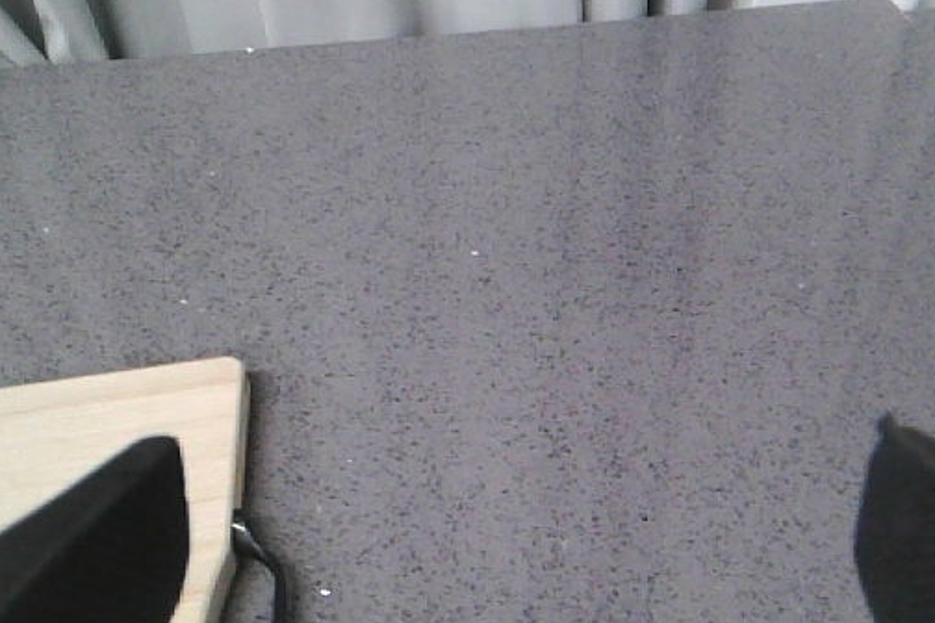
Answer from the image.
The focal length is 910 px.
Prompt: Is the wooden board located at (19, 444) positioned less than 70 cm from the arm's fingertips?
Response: Yes.

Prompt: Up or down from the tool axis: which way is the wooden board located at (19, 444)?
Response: Down.

